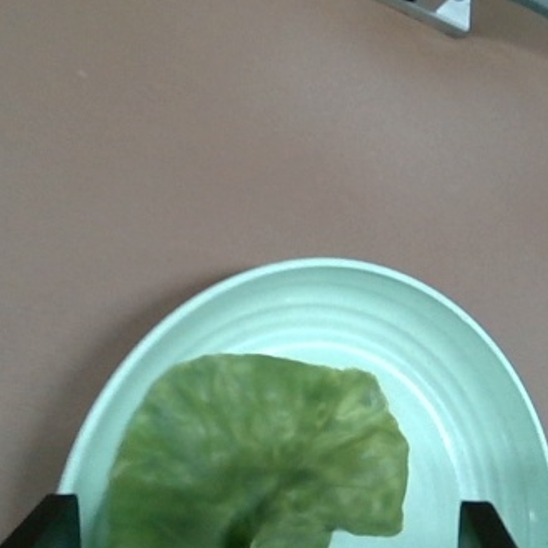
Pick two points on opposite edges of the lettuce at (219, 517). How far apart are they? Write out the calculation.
Physical size ≈ 9.3 cm
Opposite edges: (108, 517), (401, 517)
Size in pixels = 401 - 108 = 293 px
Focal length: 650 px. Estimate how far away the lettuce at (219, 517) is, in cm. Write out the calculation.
Distance = focal length · physical size / size in pixels = 650 · 9.3 / 293 = 20.6 cm
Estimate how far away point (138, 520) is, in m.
0.196
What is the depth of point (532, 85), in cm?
34.4
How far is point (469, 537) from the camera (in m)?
0.138
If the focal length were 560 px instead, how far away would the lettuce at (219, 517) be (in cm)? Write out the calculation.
Distance = focal length · physical size / size in pixels = 560 · 9.3 / 293 = 17.8 cm
